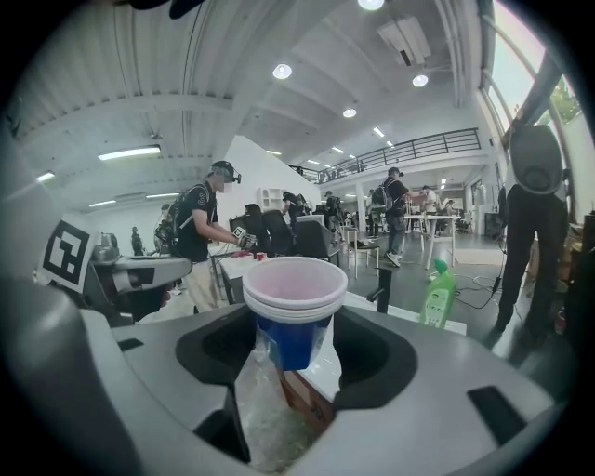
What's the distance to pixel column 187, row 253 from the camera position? Around 93 centimetres.
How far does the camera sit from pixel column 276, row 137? Around 683 centimetres.
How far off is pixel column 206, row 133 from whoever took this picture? Around 195 centimetres.
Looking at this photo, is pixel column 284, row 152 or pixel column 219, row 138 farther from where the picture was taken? Pixel column 284, row 152.
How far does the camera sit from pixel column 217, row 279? Around 224 centimetres.
